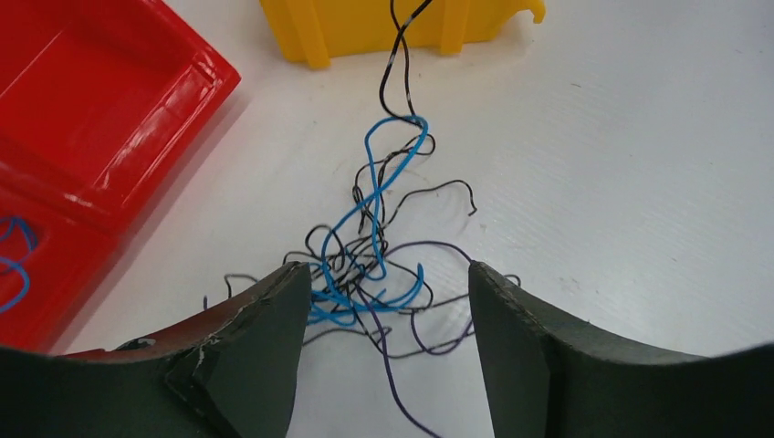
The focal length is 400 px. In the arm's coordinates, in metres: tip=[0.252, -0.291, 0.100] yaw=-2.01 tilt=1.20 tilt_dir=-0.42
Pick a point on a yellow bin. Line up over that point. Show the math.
Yellow bin: at (323, 29)
Where the gripper would land: (398, 300)
Offset right in the image ≈ -0.044 m
Offset up in the image ≈ 0.159 m
Image right, in the arm's axes = (cos(yaw), sin(yaw)) = (cos(-2.01), sin(-2.01)) = (-0.425, -0.905)
Image up, in the arm's axes = (-sin(yaw), cos(yaw)) = (0.905, -0.425)
Move = offset right · image right + offset up · image up = -0.044 · (-0.425, -0.905) + 0.159 · (0.905, -0.425) = (0.163, -0.028) m
Goal = tip + move = (0.252, -0.291) + (0.163, -0.028) = (0.415, -0.319) m
Length of the move = √(0.163² + (-0.028)²) = 0.165 m
Lined up to begin with (within 0.02 m)? 0.165 ≥ 0.02, so no
